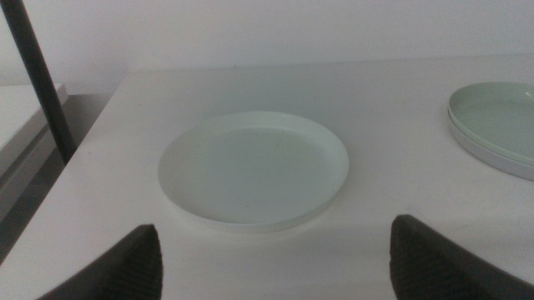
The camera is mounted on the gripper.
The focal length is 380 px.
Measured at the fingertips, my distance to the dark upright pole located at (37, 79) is 0.361 m.
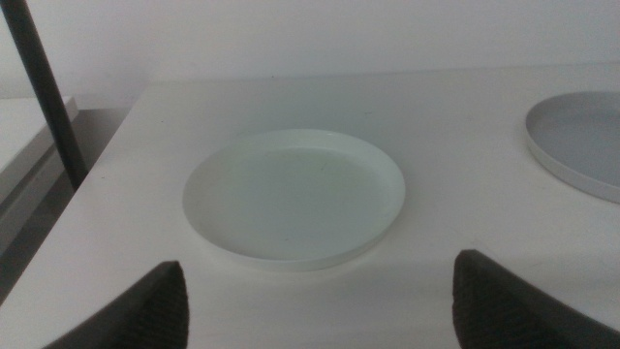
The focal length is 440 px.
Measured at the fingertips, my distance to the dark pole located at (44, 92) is 0.364 m.
